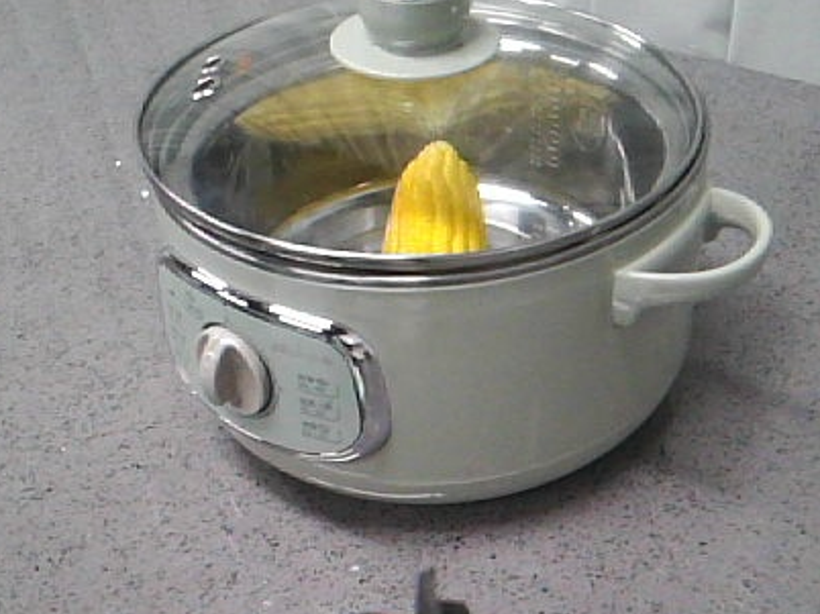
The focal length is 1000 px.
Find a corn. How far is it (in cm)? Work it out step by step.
Position in the image: (435, 217)
Opposite edges: (395, 198), (478, 195)
Size in pixels = sqrt((478 - 395)^2 + (198 - 195)^2) = 83 px
Physical size ≈ 4.0 cm
Distance from the camera = focal length * physical size / size in pixels = 1000 * 4.0 / 83 = 48.2 cm
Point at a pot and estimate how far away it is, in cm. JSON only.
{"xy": [445, 376], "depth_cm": 37.3}
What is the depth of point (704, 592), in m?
0.409
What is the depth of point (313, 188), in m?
0.526
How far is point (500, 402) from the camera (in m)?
0.385
